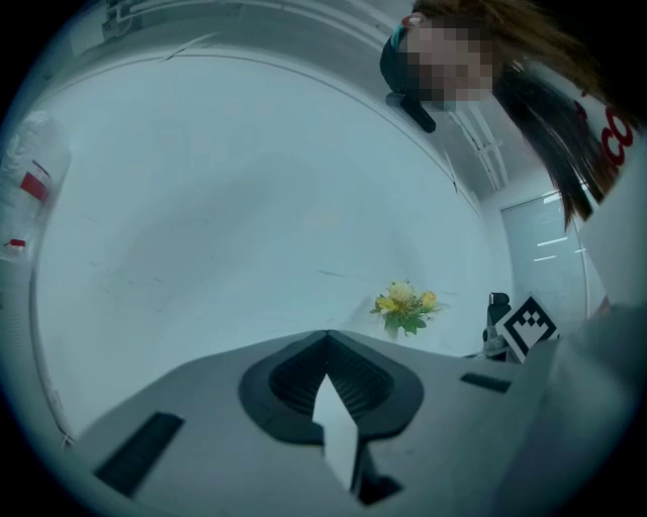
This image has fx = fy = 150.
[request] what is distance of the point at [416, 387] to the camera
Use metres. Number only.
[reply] 0.04
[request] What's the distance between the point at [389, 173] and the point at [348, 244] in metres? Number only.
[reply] 0.45
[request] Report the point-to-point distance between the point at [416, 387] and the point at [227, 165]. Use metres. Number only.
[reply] 0.50
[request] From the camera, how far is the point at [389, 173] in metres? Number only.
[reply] 0.61
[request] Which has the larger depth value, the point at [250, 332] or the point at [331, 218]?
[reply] point at [331, 218]
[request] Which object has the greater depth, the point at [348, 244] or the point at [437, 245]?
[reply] point at [437, 245]
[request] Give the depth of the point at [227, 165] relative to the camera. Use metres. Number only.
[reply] 0.33
